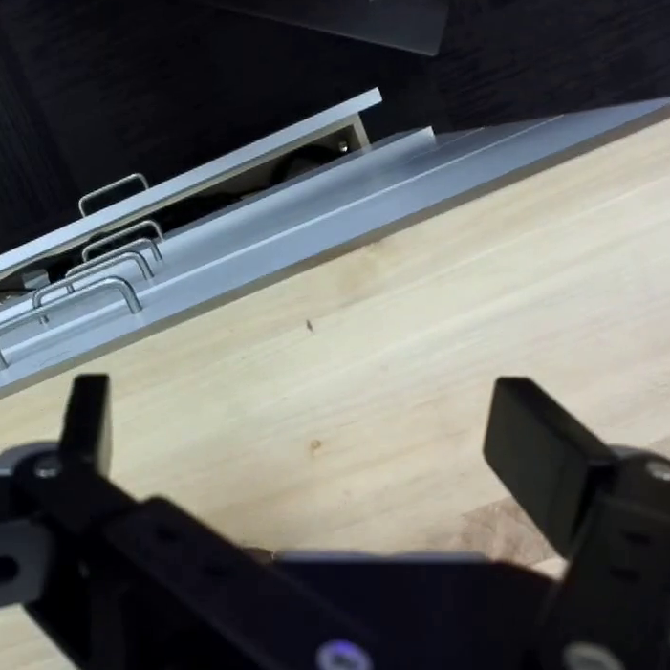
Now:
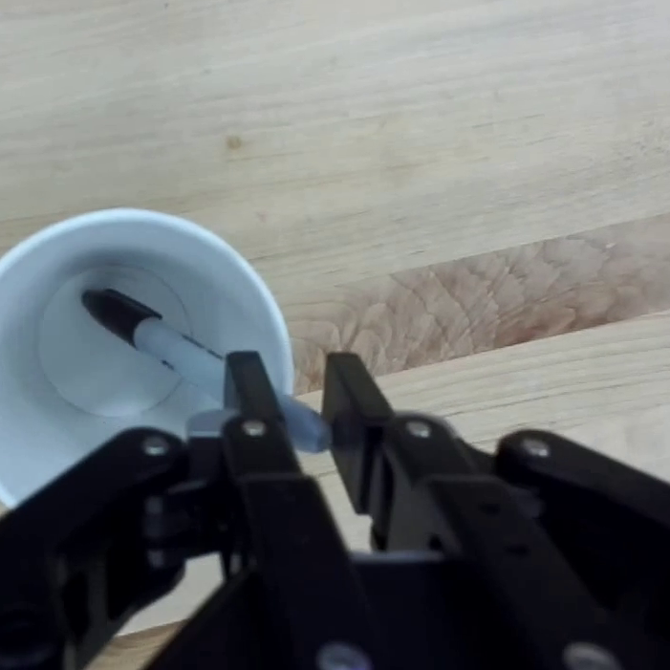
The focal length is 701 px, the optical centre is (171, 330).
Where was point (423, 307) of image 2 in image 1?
[494, 533]
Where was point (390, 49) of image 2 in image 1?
[432, 347]
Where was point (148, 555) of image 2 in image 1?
on the gripper
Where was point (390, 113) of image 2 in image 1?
[440, 396]
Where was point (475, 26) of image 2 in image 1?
[504, 312]
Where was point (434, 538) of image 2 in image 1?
on the gripper
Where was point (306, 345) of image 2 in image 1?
hidden
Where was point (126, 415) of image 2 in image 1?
hidden
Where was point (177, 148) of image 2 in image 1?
[271, 458]
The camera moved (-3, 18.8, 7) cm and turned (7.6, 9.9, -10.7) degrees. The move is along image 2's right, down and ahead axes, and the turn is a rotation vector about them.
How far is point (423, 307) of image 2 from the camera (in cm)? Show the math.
In image 1: (494, 533)
Lens distortion: small
Without the rotation = (494, 533) rotated by (-7.6, -9.9, 10.7) degrees = (319, 669)
Shift in y = 669 − 307 = 362 px
Pixels from centre = 669 − 330 = 339 px
Depth = (focal length × move down − pixels from centre × move ahead) ÷ shift = (701 × 18.8 − 339 × 7) ÷ 362 = (13178.8 − 2373) ÷ 362 = 10805.8 ÷ 362 = 29.9 cm
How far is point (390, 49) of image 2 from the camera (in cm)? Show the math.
In image 1: (432, 347)
Lens distortion: small
Without the rotation = (432, 347) rotated by (-7.6, -9.9, 10.7) degrees = (289, 474)
Shift in y = 474 − 49 = 425 px
Pixels from centre = 474 − 330 = 144 px
Depth = (focal length × move down − pixels from centre × move ahead) ÷ shift = (701 × 18.8 − 144 × 7) ÷ 425 = (13178.8 − 1008) ÷ 425 = 12170.8 ÷ 425 = 28.6 cm
